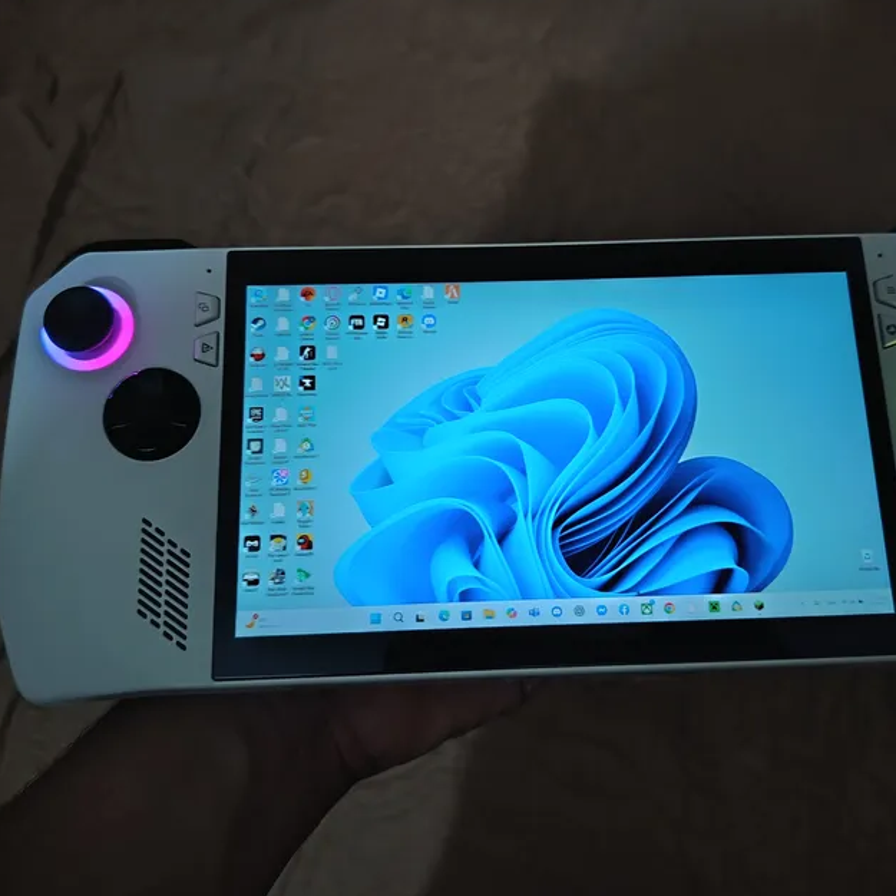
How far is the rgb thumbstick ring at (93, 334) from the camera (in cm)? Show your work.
Opposite edges: (40, 329), (135, 329)
Actual size ~ 2.4 cm
Apparent size = 135 - 40 = 95 px
Focal length ~ 950 px
Distance from the camera = focal length * actual size / apparent size = 950 * 2.4 / 95 = 24.0 cm
